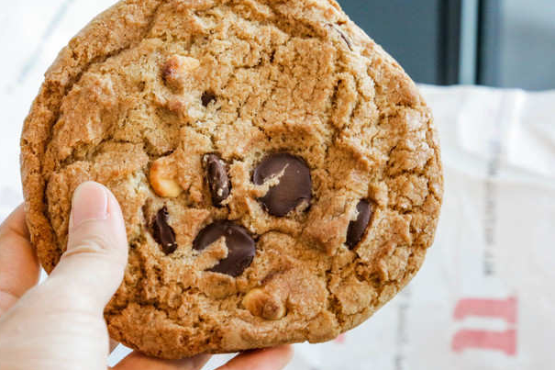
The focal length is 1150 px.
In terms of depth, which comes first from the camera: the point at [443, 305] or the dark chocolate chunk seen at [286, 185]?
The dark chocolate chunk seen at [286, 185] is closer.
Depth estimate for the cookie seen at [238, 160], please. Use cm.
Roughly 30.3 cm.
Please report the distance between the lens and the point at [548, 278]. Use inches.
16.3 in or so.
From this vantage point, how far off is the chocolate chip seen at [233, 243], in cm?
Around 30.0 cm.
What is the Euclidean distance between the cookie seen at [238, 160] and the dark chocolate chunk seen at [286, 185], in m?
Somewhere around 0.014 m.
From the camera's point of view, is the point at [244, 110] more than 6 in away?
yes
